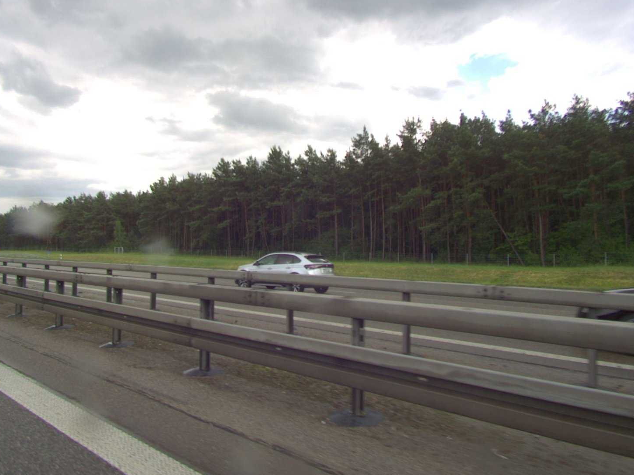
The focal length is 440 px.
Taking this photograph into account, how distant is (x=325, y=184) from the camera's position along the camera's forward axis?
2068 inches

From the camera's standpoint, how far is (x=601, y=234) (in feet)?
135

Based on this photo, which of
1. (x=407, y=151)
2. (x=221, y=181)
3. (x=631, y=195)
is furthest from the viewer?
(x=221, y=181)

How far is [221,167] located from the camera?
68382 mm

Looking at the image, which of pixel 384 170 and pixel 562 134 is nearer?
pixel 562 134

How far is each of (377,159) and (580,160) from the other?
21.0m

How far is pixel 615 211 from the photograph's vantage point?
123 ft

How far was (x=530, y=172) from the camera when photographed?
3948 centimetres

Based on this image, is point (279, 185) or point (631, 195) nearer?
point (631, 195)

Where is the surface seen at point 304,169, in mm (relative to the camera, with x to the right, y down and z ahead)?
(-1765, -8927, 58393)

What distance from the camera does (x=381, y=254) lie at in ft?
176

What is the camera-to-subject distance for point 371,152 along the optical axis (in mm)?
52663

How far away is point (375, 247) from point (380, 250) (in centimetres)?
610

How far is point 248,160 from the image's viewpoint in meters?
70.6

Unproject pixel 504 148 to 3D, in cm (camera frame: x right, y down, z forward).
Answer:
(1759, -818, 4313)

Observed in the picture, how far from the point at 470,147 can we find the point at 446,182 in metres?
4.71

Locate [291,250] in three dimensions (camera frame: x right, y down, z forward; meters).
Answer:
(-3.93, 1.82, 64.54)

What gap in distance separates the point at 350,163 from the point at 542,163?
21.2m

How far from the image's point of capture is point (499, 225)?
145 feet

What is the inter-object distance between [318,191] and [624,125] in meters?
29.9

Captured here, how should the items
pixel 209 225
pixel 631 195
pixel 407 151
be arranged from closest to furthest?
pixel 631 195
pixel 407 151
pixel 209 225

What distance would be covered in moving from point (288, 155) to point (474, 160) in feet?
83.1

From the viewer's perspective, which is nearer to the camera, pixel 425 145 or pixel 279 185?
pixel 425 145
